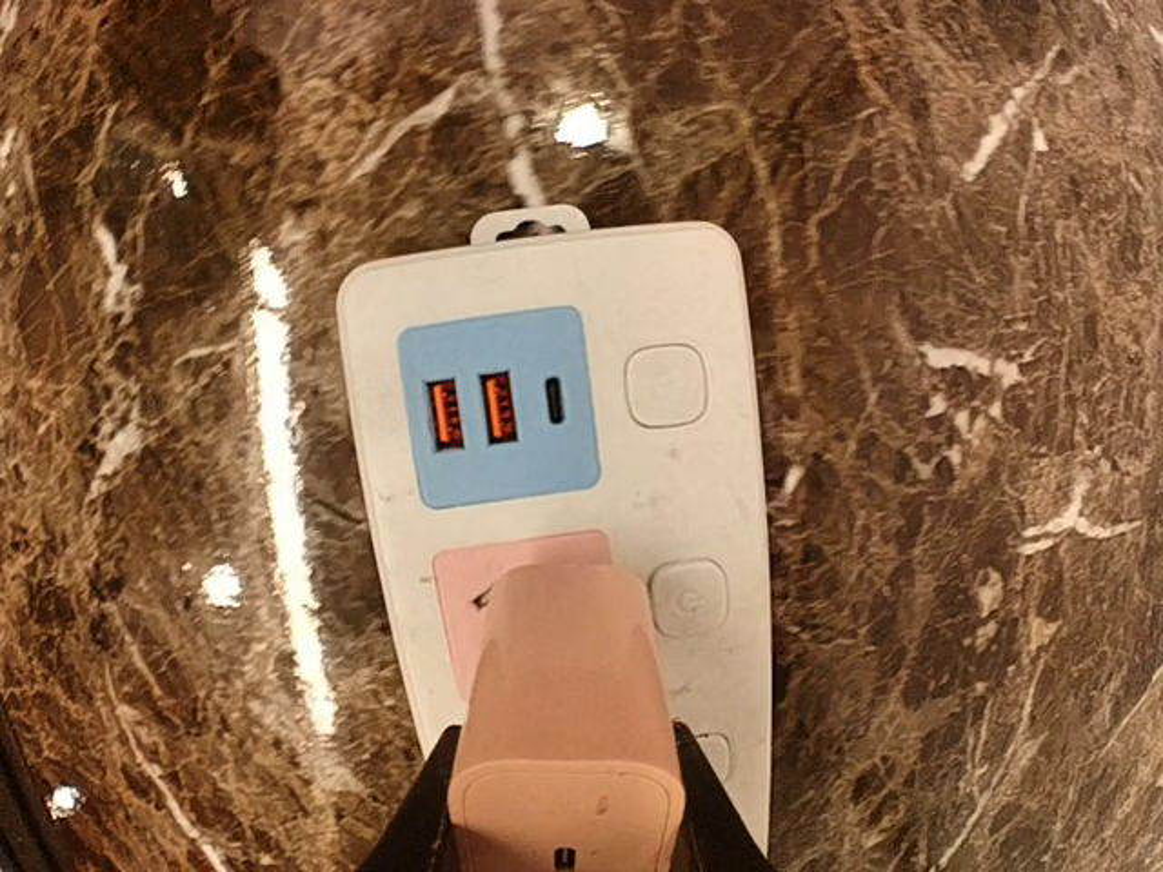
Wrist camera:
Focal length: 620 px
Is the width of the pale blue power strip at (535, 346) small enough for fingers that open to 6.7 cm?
Yep.
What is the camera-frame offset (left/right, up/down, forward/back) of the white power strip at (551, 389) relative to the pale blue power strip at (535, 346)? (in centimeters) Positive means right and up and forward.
(0.3, -0.8, 0.1)
